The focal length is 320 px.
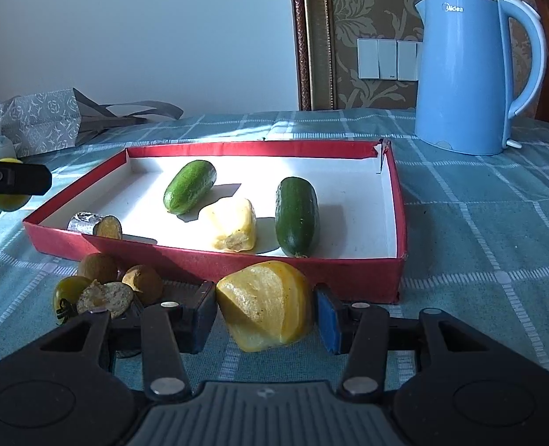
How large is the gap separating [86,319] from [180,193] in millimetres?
206

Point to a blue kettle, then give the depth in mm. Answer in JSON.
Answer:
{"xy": [465, 71], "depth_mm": 350}

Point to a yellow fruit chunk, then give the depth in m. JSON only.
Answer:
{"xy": [233, 224], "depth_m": 0.227}

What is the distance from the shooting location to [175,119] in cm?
64.6

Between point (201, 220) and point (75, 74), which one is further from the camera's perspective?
point (75, 74)

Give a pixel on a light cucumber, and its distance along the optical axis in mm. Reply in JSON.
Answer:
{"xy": [189, 187], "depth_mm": 283}

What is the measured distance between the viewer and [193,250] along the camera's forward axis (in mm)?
189

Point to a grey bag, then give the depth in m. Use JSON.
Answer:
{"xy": [35, 124], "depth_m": 0.518}

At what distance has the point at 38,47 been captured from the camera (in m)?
0.697

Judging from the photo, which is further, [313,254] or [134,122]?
[134,122]

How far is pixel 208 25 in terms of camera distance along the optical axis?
25.70 inches

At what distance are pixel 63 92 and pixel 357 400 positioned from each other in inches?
25.80

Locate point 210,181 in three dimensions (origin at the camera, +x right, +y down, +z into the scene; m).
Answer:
(-0.061, -0.039, 0.306)

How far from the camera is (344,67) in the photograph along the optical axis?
2.078 ft

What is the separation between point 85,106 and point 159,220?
42.6 cm

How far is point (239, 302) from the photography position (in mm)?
125

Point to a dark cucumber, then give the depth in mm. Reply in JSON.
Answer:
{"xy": [296, 215], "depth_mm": 226}

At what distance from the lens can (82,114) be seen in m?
0.530

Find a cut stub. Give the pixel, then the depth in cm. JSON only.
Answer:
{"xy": [107, 298], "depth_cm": 16.2}

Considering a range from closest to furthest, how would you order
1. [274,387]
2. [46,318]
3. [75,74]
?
[274,387]
[46,318]
[75,74]

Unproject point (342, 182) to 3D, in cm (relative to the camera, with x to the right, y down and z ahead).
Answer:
(6.6, -4.0, 31.6)

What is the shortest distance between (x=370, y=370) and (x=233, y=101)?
0.755 meters

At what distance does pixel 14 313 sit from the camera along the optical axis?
0.604 feet
